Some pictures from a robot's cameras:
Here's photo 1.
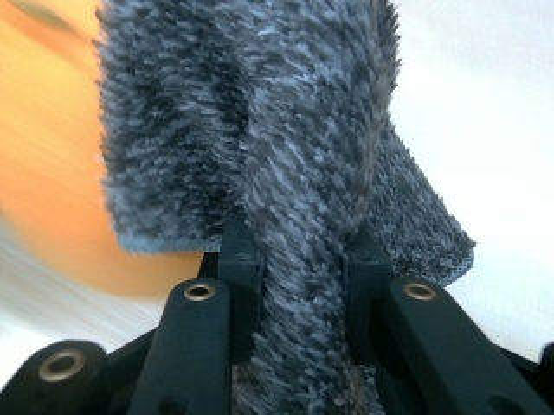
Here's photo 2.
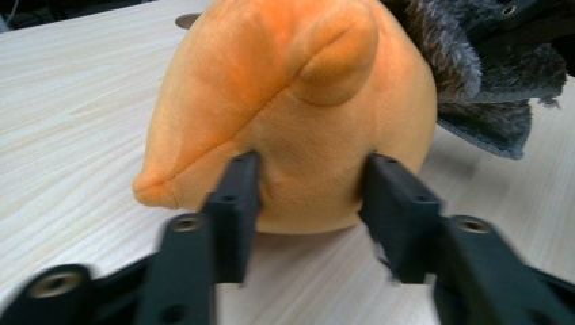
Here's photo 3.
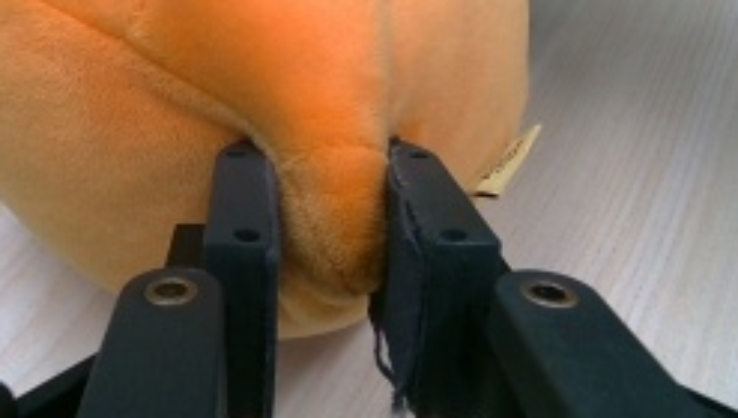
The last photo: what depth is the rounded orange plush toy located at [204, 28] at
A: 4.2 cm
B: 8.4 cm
B
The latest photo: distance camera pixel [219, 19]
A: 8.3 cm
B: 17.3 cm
A
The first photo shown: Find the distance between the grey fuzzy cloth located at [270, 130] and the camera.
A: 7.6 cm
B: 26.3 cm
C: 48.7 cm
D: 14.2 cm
A
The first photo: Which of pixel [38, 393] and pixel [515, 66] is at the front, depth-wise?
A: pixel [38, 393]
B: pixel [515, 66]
A
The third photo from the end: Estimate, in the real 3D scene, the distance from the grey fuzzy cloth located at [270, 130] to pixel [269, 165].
0.7 cm
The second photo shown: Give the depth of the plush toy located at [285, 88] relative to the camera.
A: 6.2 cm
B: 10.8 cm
B
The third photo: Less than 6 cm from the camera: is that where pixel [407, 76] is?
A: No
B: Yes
A
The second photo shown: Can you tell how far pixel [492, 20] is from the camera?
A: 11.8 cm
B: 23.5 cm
A
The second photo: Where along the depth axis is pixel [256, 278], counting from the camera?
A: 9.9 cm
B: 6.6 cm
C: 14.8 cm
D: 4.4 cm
C
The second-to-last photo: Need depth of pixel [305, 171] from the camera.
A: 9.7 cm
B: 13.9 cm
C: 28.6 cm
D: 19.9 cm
A
